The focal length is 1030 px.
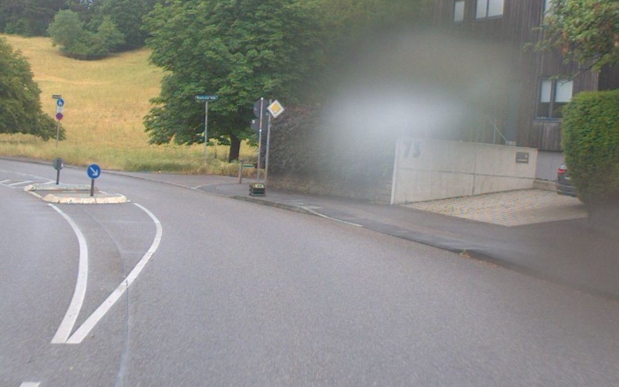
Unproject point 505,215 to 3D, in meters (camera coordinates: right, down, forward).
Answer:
(4.82, 0.50, 25.38)

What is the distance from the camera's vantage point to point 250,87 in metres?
54.1

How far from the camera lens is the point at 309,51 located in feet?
187

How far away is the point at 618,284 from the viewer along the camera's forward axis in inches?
499

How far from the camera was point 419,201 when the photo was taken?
95.4 feet

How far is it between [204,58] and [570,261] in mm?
43644

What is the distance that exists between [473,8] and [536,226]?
15.3 meters

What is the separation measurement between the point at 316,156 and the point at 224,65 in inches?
875

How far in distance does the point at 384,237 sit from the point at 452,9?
19885 millimetres

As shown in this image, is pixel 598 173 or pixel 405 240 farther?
pixel 405 240

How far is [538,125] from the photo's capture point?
108 feet

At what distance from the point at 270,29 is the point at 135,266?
4146 centimetres

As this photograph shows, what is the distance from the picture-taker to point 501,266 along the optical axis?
50.4 ft

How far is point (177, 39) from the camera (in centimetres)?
5493

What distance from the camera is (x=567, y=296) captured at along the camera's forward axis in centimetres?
1223

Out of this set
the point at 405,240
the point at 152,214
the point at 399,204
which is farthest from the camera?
the point at 399,204

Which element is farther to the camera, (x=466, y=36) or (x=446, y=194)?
(x=466, y=36)

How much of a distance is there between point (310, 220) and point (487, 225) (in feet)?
13.7

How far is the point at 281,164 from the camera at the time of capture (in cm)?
3764

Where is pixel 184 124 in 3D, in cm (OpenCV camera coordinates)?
(-696, -363, 5709)

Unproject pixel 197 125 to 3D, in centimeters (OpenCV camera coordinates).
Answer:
(-637, -370, 5837)

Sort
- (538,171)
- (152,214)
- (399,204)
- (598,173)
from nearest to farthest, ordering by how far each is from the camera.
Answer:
(598,173) → (152,214) → (399,204) → (538,171)
